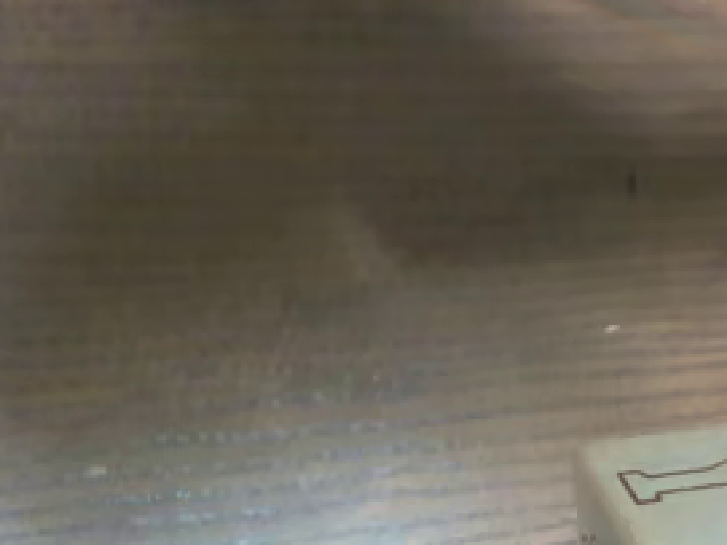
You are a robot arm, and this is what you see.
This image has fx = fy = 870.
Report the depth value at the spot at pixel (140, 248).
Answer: 16.5 cm
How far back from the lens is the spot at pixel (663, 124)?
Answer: 18.1 cm
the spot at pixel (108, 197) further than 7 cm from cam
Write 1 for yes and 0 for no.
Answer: 1
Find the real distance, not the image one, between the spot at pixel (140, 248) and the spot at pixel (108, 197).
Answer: 1.0 cm
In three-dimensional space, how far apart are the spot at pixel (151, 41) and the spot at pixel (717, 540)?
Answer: 13.5 cm
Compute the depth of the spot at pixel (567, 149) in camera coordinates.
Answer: 17.7 cm
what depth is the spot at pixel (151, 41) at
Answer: 16.8 cm
